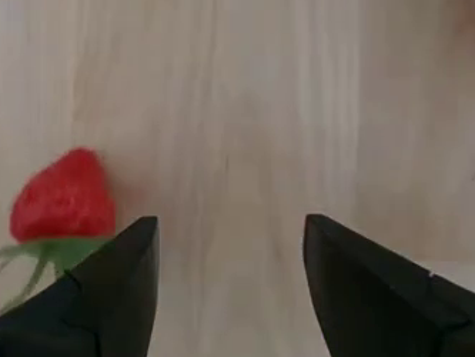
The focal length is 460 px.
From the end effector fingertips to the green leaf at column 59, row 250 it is 0.05 m.
